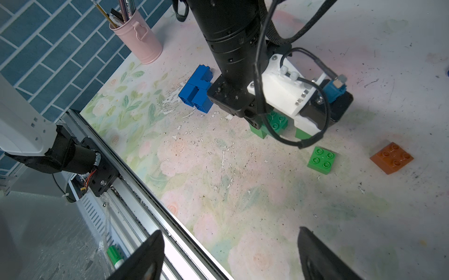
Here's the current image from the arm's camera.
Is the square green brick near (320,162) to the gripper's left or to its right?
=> Going by the photo, right.
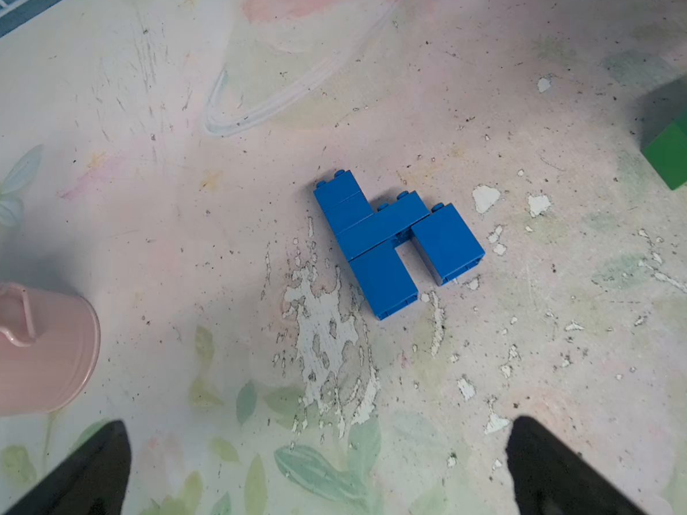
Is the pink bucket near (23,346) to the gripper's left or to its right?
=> Going by the photo, left.
